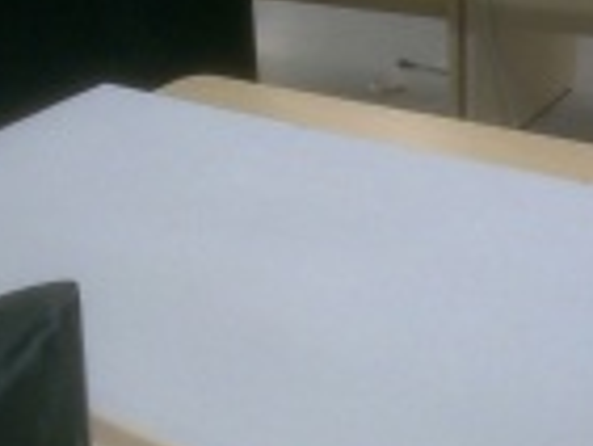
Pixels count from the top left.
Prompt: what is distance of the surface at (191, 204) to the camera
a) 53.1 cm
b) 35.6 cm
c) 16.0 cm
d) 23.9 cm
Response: a

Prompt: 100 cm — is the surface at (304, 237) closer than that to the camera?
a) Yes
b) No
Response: a

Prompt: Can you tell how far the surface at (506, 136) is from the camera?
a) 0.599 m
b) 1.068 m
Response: a

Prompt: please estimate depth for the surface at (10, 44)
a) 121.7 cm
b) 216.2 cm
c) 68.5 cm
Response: a

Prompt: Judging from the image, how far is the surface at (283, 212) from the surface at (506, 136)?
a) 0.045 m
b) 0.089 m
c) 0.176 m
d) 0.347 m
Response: c

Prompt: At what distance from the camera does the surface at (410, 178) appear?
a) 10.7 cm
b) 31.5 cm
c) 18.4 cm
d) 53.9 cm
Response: d

